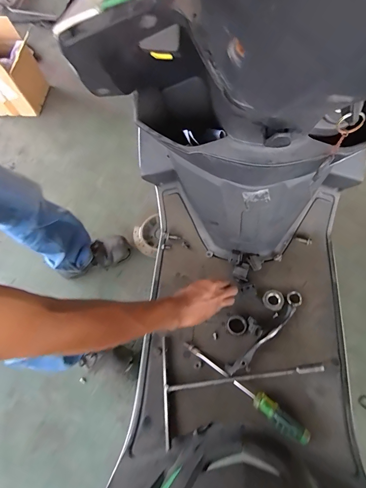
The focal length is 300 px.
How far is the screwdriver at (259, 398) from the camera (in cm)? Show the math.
Edge pixels: (191, 344), (304, 444)
Actual size parallel to the image plane ≈ 28.5 cm
Size in the image = sqrt((304 - 191)^2 + (444 - 344)^2) = 151 px
Depth = focal length * actual size / size in the image = 300 * 28.5 / 151 = 56.6 cm
